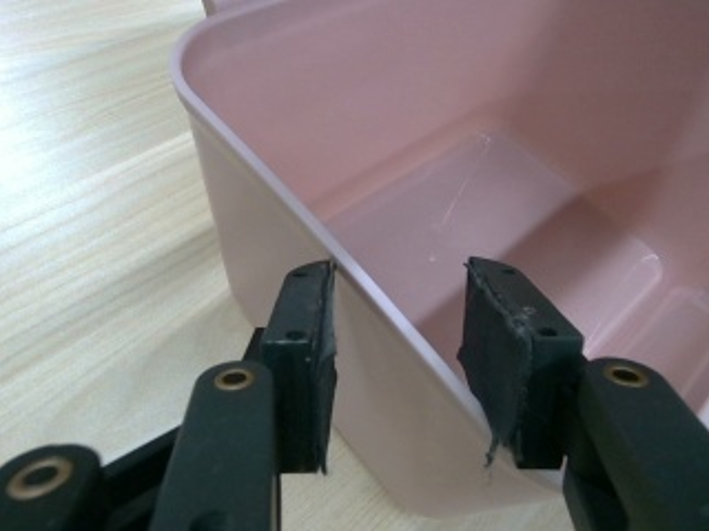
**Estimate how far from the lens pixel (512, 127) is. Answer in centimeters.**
About 31.2cm from the camera.

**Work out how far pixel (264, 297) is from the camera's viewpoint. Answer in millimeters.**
Roughly 180mm from the viewpoint.

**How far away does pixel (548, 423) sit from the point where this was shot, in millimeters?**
I'd estimate 72mm.

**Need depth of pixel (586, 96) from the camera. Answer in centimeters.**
Looks like 26.4cm.

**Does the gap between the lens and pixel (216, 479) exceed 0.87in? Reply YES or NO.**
YES

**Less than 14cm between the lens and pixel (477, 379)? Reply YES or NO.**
YES

